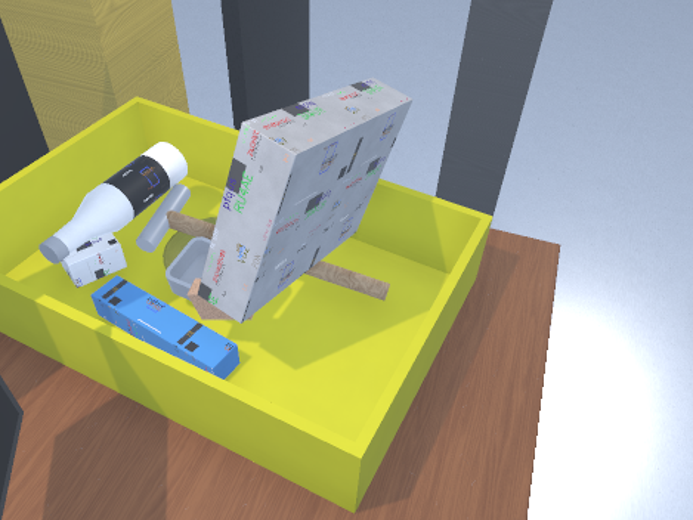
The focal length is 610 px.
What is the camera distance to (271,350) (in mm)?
780

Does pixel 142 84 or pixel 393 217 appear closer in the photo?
pixel 393 217

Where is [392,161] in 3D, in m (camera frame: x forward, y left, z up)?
(2.736, -0.206, 0.437)

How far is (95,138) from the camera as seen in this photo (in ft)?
3.041

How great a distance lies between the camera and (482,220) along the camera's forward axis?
804 millimetres

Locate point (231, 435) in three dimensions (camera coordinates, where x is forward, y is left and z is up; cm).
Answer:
(65.3, 12.5, -19.1)

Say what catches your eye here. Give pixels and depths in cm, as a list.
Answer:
- hammer [204,231]: 83.2 cm
- box [95,260]: 83.8 cm
- bottle [118,200]: 79.1 cm

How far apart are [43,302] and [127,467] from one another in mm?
205

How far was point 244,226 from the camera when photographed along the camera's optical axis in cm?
58.6

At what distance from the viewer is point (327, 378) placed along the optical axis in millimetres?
752

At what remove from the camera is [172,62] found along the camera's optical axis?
203.0cm

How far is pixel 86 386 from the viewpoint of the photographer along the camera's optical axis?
0.734 m

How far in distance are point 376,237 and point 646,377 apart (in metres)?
1.426

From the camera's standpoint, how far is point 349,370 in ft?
2.504

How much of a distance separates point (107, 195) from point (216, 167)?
0.237 m

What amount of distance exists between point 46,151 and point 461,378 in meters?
0.929

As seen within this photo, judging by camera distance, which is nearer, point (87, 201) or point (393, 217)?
point (87, 201)
